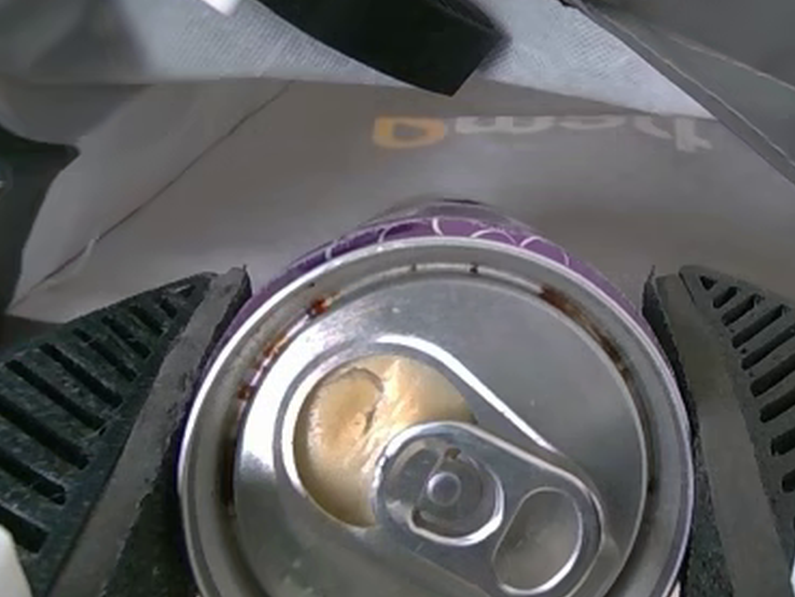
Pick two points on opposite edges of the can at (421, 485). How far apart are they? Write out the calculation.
Physical size ≈ 5.5 cm
Endpoints: (202, 595), (667, 363)
Size in pixels = √((667 - 202)² + (595 - 363)²) = 520 px
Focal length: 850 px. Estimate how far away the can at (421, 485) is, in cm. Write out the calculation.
Distance = focal length × physical size / size in pixels = 850 × 5.5 / 520 = 9.0 cm
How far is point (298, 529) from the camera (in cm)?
9.0
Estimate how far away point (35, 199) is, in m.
0.220
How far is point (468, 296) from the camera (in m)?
0.094
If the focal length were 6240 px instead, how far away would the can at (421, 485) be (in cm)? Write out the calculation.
Distance = focal length × physical size / size in pixels = 6240 × 5.5 / 520 = 66.0 cm
